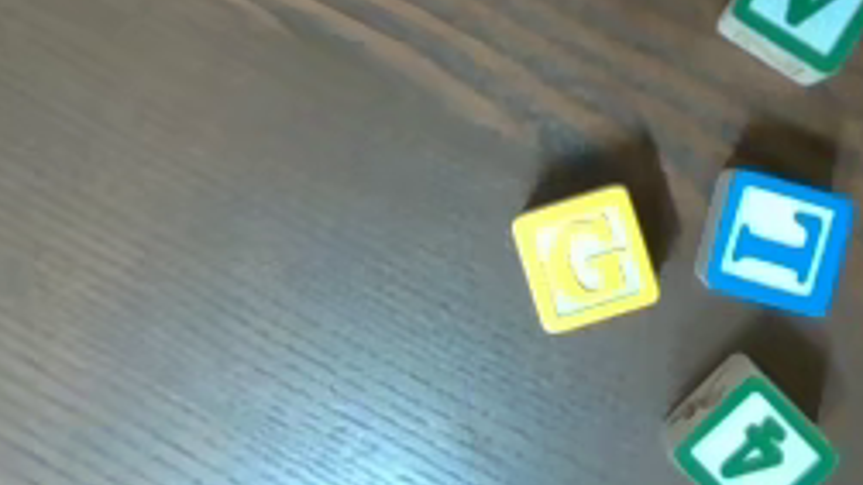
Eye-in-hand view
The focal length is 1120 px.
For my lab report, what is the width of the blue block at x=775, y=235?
3.2 cm wide.

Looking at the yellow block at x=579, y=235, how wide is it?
It's about 3.0 cm across.

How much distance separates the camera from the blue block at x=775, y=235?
I'd say 27.1 cm.

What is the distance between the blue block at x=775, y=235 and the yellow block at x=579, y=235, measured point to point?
4.7 cm

